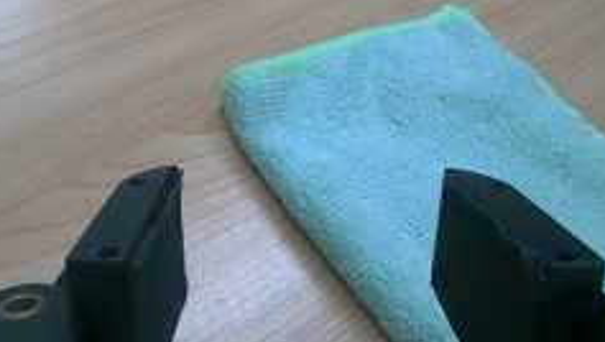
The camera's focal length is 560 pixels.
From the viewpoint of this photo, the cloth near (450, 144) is 196 millimeters away.
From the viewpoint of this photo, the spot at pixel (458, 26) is 228 millimeters away.
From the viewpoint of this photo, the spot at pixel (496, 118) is 211 millimeters away.
